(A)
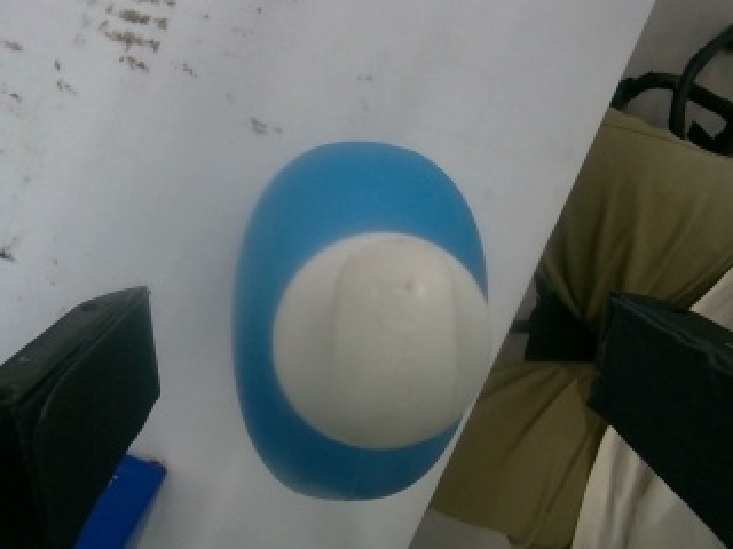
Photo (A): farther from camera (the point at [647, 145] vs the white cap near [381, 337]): the point at [647, 145]
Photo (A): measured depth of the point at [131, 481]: 233mm
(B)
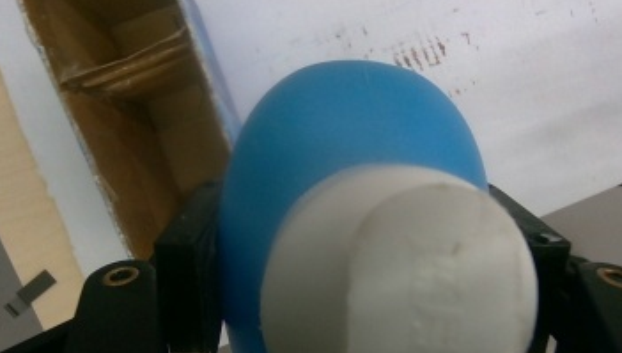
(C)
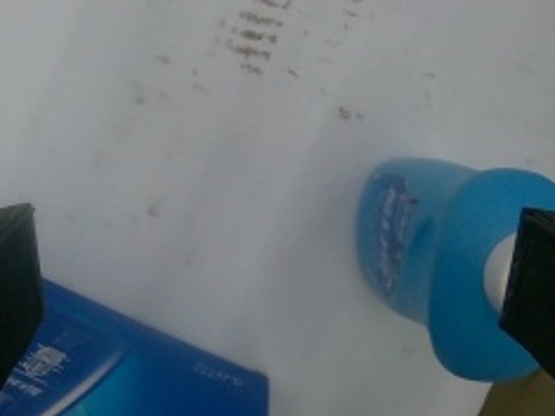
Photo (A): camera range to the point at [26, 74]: 230mm
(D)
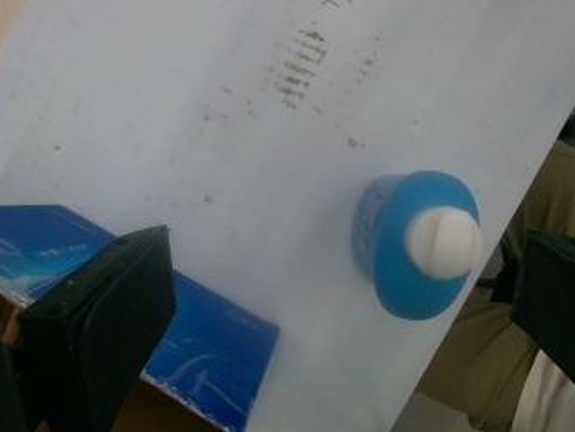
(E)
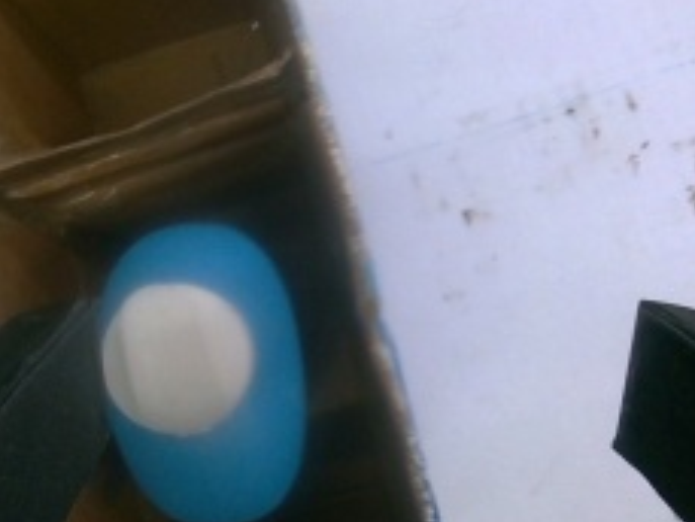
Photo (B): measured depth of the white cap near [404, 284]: 54mm
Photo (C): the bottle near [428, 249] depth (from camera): 209mm
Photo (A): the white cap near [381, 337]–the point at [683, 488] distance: 54mm
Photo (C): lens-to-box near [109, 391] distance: 251mm
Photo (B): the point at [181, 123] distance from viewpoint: 434mm
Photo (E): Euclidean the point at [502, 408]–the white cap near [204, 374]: 231mm
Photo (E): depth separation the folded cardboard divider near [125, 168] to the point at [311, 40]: 135mm
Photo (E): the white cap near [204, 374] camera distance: 138mm
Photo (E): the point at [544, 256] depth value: 343mm
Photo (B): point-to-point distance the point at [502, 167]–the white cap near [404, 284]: 478mm
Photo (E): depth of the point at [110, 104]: 333mm
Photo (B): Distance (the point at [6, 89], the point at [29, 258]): 199mm
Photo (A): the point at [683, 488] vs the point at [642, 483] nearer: the point at [683, 488]
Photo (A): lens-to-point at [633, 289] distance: 427mm
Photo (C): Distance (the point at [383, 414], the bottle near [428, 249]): 201mm
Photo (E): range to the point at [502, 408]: 336mm
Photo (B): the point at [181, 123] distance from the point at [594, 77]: 505mm
